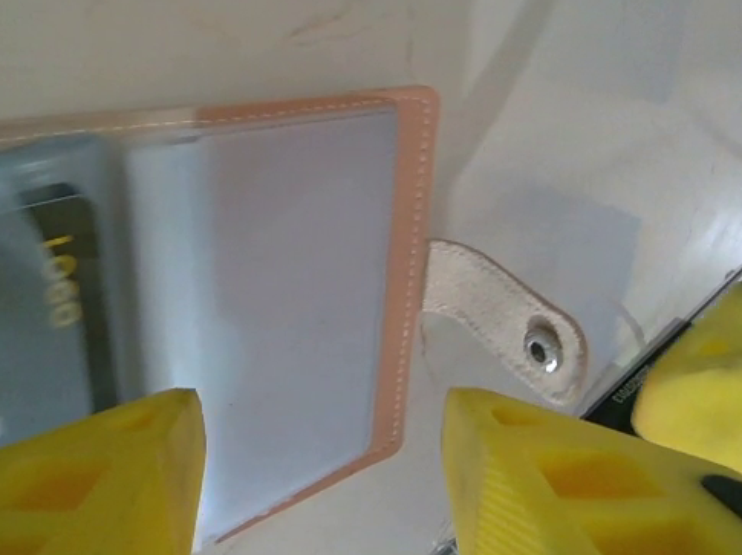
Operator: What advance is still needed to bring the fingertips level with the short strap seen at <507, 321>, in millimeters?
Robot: 46 mm
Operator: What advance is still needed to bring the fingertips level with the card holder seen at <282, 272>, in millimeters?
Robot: 38 mm
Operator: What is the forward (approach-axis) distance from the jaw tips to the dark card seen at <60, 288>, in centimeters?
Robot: 0.6 cm
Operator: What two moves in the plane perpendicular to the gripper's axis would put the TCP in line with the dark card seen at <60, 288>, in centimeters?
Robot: 4.0 cm to the left and 2.0 cm up
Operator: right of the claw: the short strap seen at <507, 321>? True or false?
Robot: True
